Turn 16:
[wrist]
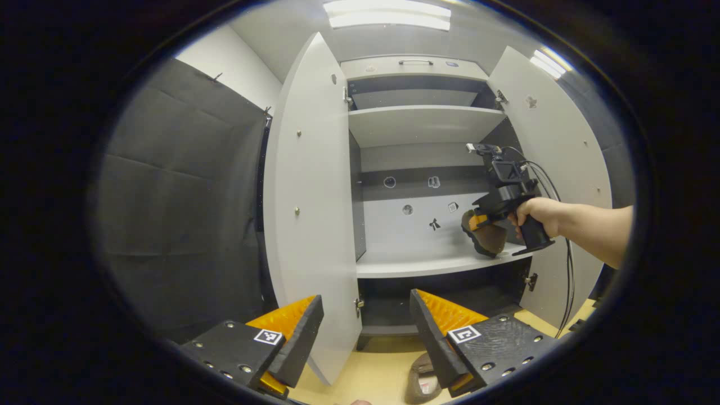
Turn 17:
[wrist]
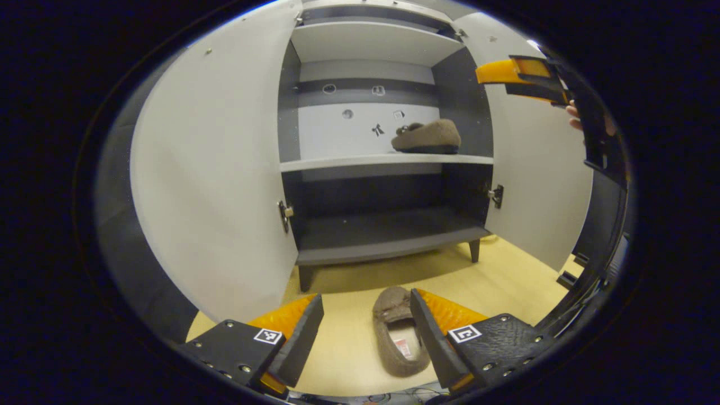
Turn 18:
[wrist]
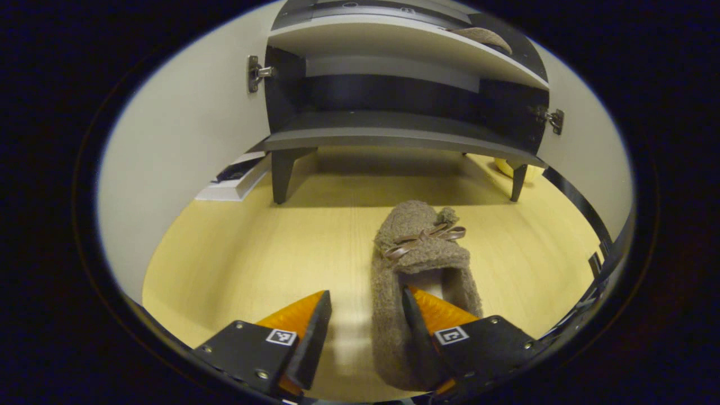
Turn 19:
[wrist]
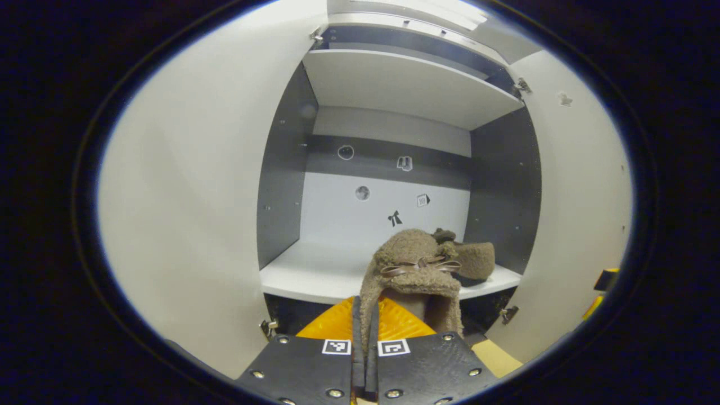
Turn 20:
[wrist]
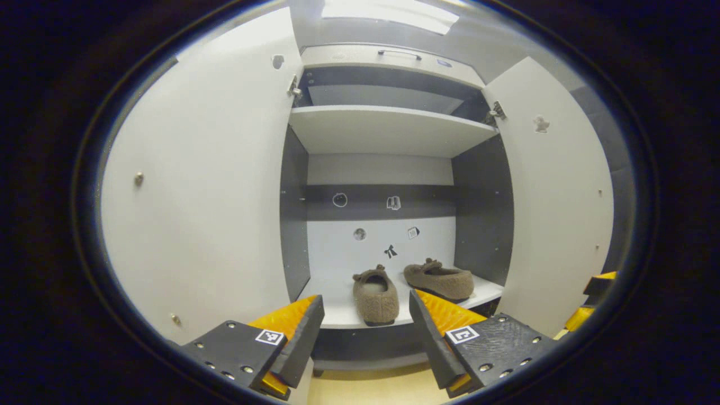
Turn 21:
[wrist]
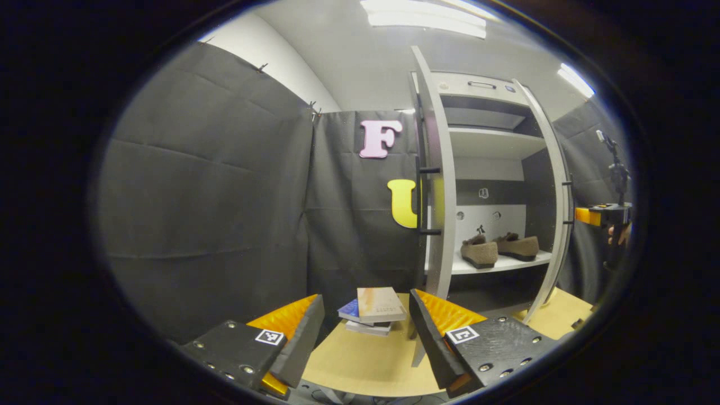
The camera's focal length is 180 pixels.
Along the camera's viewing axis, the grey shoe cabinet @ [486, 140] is 49.6 centimetres out.
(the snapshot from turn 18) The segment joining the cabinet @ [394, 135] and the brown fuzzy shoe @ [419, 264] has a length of 15.8 centimetres.
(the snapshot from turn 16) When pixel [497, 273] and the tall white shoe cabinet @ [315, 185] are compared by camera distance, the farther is pixel [497, 273].
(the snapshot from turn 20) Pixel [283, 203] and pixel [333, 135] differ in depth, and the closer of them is pixel [283, 203].
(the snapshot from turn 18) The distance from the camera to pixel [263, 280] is 16.8 centimetres.
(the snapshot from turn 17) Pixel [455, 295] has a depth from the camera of 29.9 centimetres.
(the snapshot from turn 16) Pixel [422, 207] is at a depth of 65.1 centimetres.
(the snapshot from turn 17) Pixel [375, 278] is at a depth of 38.7 centimetres.
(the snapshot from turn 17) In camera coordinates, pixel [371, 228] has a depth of 44.4 centimetres.
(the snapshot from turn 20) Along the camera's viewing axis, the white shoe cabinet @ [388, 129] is 41.5 centimetres out.
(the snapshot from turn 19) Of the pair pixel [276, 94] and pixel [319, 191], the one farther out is pixel [319, 191].
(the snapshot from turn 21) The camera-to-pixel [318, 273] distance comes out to 102.5 centimetres.
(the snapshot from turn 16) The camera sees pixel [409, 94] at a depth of 52.3 centimetres.
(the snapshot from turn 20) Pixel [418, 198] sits 58.9 centimetres from the camera.
